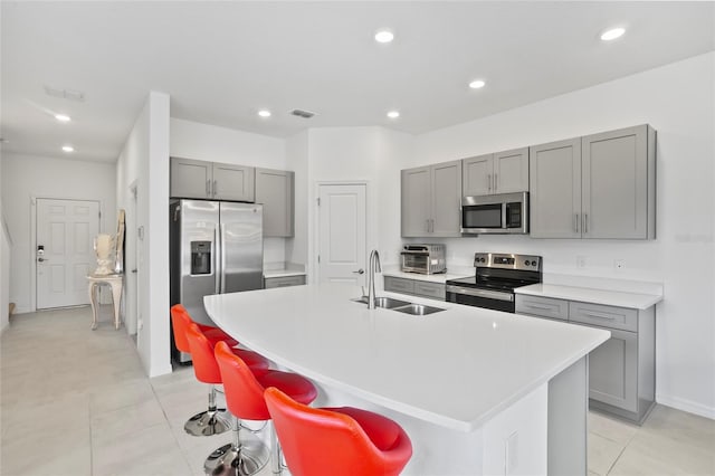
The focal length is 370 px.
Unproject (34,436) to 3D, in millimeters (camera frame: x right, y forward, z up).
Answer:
(-2216, 2520, -1359)

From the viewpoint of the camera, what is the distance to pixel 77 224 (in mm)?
6621

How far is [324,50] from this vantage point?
8.94 feet

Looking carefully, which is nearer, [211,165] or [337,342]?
[337,342]

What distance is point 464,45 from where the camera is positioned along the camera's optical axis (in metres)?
2.64

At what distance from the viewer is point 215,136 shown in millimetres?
4629

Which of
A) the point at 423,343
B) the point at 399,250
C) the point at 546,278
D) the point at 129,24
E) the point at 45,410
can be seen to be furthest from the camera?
the point at 399,250

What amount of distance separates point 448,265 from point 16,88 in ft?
15.7

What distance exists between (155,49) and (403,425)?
2969 millimetres

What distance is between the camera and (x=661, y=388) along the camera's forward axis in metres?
2.98

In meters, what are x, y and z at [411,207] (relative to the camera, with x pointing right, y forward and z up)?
(0.69, 4.67, 0.39)

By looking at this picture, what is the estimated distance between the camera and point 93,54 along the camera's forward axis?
277 centimetres

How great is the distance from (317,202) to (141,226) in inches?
77.5

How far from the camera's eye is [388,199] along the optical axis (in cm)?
470

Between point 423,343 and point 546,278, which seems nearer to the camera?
point 423,343

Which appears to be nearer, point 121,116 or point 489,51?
point 489,51

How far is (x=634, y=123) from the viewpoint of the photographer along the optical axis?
3.14 meters

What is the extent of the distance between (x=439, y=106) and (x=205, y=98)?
7.92 ft

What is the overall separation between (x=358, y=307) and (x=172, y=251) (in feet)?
8.20

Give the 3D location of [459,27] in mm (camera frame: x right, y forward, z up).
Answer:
(673, 2420, 1386)

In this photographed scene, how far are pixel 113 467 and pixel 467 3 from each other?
3.46m

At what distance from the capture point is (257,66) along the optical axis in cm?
299

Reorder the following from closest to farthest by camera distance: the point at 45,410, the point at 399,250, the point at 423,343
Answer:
1. the point at 423,343
2. the point at 45,410
3. the point at 399,250
